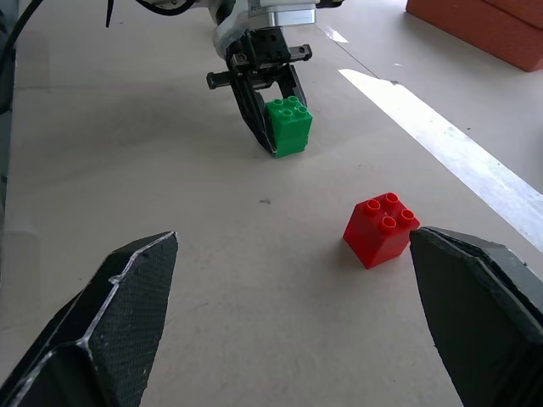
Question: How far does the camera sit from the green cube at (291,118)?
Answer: ~27.1 centimetres

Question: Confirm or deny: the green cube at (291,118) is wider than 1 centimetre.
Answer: yep

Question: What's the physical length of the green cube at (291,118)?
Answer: ~4.6 centimetres

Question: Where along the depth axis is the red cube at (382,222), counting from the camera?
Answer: ~20.1 centimetres

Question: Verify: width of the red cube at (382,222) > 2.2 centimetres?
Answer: yep

